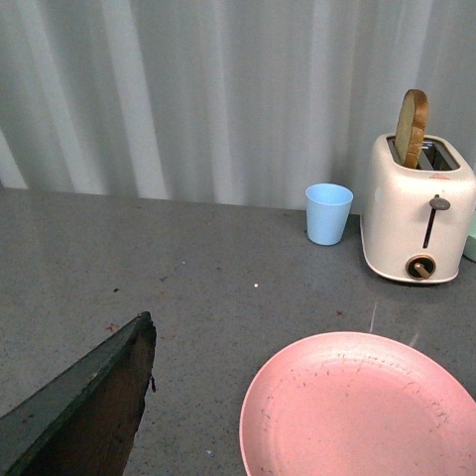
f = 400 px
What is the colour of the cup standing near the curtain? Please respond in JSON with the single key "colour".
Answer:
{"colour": "light blue"}
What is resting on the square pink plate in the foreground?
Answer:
The pink plate is round rather than square, and nothing is visible resting on it.
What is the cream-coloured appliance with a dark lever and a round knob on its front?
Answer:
A toaster
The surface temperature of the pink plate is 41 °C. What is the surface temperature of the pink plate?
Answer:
41 °C
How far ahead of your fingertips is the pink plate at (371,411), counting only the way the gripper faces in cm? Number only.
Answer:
18.4
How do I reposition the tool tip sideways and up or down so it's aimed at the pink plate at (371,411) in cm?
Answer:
8.3 right, 27.7 down
